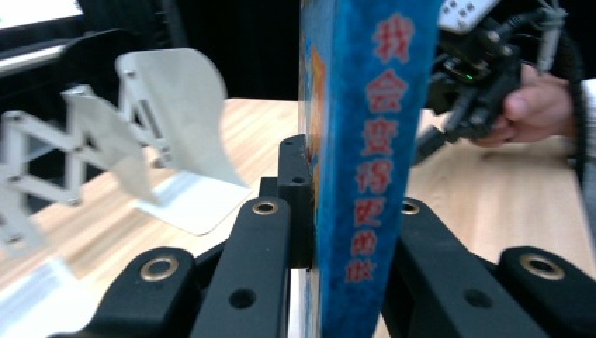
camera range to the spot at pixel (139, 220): 36.9 cm
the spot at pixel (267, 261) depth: 6.0 cm
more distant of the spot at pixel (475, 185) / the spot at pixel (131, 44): The spot at pixel (131, 44)
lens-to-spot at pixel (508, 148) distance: 38.3 cm
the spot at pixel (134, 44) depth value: 180.4 cm
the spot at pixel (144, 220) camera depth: 36.8 cm
